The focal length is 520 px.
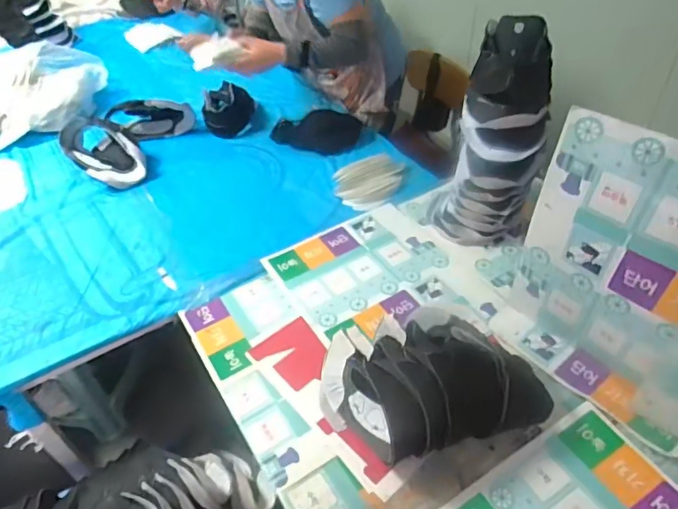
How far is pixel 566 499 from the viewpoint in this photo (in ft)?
2.746

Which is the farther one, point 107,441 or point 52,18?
point 52,18

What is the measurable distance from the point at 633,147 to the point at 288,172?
97.4 cm

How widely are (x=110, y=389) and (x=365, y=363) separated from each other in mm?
1324

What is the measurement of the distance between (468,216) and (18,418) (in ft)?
3.747

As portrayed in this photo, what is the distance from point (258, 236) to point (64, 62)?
4.043 ft

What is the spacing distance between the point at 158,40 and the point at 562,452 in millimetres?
2334

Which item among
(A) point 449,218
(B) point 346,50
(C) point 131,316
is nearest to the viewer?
(C) point 131,316

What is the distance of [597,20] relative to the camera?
7.051 ft

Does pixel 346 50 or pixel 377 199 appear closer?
pixel 377 199

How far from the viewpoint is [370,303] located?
1.167m

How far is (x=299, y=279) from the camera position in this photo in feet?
4.013

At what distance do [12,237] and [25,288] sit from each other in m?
0.231

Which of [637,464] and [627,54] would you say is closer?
[637,464]

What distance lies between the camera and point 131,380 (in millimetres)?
1816

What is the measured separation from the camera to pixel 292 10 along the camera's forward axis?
157.0cm

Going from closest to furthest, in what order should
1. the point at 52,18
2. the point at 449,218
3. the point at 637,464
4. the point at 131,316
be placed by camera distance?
the point at 637,464 → the point at 131,316 → the point at 449,218 → the point at 52,18

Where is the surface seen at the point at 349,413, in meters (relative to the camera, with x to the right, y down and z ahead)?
(0.020, 0.294, 0.965)

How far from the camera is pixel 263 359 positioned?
3.495ft

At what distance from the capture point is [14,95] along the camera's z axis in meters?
1.761

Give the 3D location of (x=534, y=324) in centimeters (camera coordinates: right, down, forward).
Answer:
(39.3, 14.1, 105.7)

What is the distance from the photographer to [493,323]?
109.7cm

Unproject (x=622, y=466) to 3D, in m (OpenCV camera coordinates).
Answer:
(0.472, 0.353, 0.878)
